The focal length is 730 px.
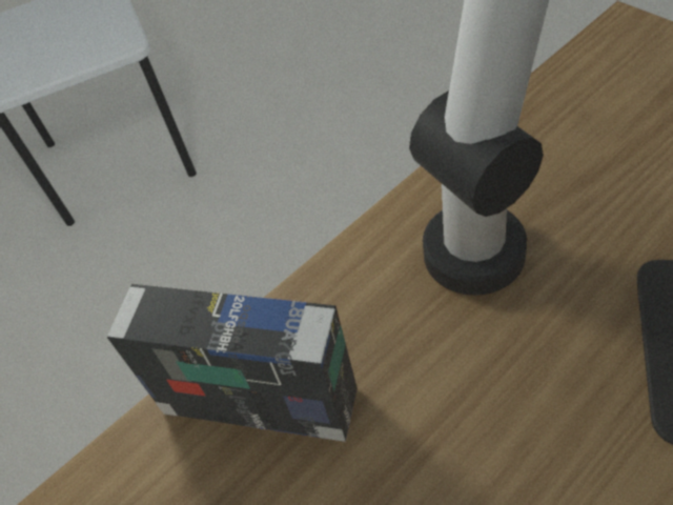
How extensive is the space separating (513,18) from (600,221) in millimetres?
362

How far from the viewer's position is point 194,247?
2011mm

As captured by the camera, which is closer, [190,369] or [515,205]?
[190,369]

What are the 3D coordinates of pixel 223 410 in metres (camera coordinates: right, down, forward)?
(-0.117, 0.164, 0.756)

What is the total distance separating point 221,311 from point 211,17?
2.24 m

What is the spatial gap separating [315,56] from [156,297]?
6.232 feet

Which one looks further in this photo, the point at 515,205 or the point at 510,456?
the point at 515,205

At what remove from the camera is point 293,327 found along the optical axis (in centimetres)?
65.1

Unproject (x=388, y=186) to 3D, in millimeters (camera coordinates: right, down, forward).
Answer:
(146, -184, 2046)

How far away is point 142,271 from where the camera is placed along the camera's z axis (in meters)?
1.98

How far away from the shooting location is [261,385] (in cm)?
68.5

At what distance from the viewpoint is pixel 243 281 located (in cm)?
191.5

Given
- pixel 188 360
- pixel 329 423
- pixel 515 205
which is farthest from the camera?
pixel 515 205

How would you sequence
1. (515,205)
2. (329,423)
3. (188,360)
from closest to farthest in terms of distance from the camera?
(188,360), (329,423), (515,205)

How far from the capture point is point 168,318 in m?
0.68

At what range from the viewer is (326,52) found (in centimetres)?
246.3

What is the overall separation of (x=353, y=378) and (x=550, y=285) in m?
0.25

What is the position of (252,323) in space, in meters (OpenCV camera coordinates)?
(-0.076, 0.064, 0.660)

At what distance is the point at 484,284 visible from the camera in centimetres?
81.6

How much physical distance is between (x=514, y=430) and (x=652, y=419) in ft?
0.43

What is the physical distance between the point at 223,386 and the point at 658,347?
0.45m

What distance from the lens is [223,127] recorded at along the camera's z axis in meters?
2.30

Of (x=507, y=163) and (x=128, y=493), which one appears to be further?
(x=128, y=493)
